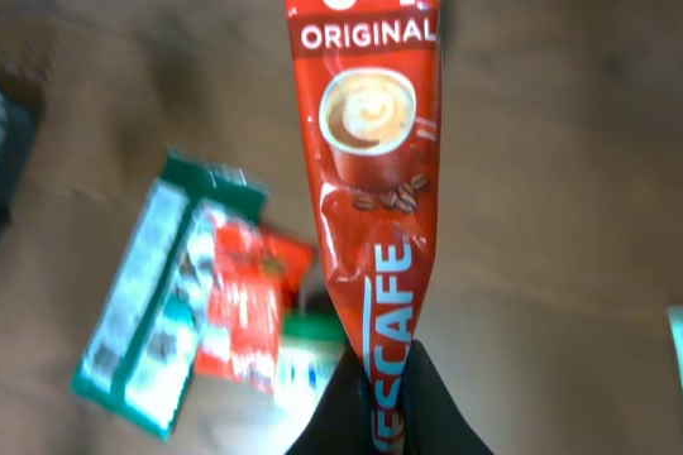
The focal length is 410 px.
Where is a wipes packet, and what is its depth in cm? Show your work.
Location: (133, 372)
Edges: (118, 412), (219, 167)
Size in the image = sqrt((219 - 118)^2 + (412 - 167)^2) = 265 px
Real size: about 30.4 cm
Depth = focal length * real size / size in the image = 410 * 30.4 / 265 = 47.0 cm
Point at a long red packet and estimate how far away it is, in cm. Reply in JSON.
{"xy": [367, 48], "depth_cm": 6.2}
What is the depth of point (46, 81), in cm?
54.5
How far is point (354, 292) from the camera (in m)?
0.07
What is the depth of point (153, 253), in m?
0.48
